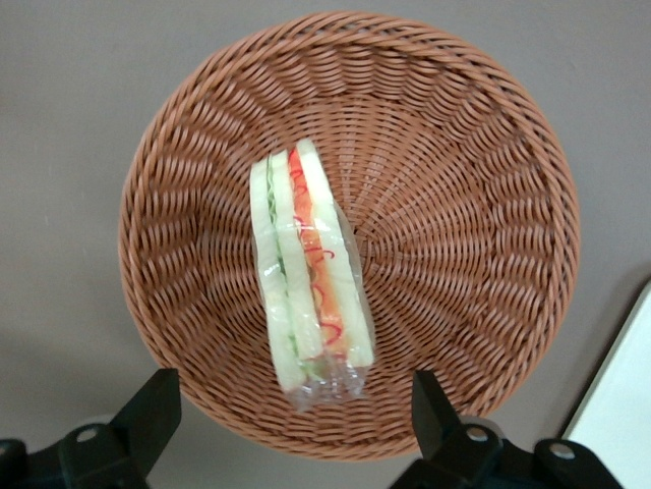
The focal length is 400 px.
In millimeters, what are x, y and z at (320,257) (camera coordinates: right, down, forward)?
(-4, 4, 209)

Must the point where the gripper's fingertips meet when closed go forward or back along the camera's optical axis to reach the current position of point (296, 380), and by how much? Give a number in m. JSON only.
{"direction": "forward", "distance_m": 0.026}

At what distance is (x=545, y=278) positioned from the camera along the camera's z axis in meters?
0.255

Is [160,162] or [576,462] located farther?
[160,162]

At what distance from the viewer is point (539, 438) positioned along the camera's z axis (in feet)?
1.114

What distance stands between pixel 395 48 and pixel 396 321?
0.618 feet

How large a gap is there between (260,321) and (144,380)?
121mm

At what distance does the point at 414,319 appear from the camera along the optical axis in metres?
0.303

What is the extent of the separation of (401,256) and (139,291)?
0.597ft

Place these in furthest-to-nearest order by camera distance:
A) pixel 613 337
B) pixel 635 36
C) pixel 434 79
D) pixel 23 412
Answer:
pixel 23 412 > pixel 613 337 > pixel 635 36 > pixel 434 79

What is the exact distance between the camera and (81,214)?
30.2 centimetres

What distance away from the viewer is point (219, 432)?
1.123ft

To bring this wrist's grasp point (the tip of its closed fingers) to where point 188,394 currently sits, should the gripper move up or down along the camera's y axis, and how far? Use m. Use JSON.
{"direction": "down", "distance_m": 0.049}

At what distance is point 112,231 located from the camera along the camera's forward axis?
11.98 inches

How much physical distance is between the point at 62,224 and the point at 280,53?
216 mm

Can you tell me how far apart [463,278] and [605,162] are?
0.437ft

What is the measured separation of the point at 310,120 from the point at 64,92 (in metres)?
0.179

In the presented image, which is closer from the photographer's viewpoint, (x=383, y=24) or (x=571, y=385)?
(x=383, y=24)

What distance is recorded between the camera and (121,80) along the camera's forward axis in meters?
0.279

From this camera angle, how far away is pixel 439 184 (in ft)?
0.916

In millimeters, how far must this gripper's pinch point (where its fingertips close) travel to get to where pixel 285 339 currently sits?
34

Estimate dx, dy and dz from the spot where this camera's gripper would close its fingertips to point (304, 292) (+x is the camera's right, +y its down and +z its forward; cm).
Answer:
(0.0, -3.1, 3.8)

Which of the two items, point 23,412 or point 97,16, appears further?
point 23,412

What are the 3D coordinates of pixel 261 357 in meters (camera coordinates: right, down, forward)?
(-0.053, 0.085, 0.314)

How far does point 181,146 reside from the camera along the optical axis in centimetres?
24.7

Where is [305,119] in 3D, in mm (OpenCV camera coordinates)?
(-16, -90, 272)

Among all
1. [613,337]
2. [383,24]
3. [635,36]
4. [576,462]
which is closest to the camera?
[576,462]
